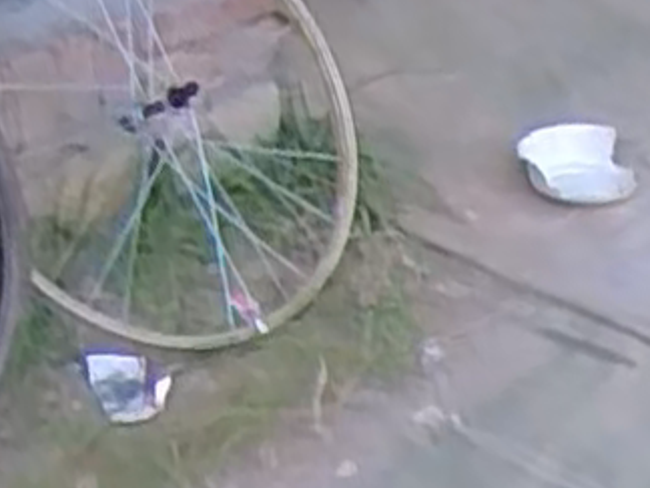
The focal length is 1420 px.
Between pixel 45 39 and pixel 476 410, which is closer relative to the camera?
pixel 476 410

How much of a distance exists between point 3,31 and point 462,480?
793 mm

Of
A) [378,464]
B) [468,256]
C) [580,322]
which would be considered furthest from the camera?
[468,256]

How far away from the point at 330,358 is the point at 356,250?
0.28m

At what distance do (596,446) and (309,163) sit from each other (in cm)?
60.3

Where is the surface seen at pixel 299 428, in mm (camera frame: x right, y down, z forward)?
(-27, 205, 1583)

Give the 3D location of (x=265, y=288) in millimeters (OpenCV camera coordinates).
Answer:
(-78, 59, 1911)

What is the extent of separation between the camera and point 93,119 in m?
1.78

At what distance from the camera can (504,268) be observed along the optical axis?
1851 millimetres

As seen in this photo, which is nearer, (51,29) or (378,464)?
(378,464)

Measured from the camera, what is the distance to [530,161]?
6.417 ft

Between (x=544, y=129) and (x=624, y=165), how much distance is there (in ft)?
0.42

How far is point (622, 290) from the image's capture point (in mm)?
1750

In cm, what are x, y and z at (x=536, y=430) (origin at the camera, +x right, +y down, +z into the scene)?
(22.9, 20.3, 152.9)

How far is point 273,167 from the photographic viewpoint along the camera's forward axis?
1902 millimetres

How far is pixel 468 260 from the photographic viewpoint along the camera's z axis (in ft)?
6.15

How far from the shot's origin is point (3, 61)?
1.77 m

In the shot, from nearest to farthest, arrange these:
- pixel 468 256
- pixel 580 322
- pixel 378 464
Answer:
pixel 378 464
pixel 580 322
pixel 468 256

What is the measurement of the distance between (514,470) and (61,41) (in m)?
0.78

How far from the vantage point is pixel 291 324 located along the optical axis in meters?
1.73

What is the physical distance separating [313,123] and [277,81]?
0.257ft

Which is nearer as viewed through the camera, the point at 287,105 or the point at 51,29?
the point at 51,29

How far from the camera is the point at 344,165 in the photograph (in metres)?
1.91
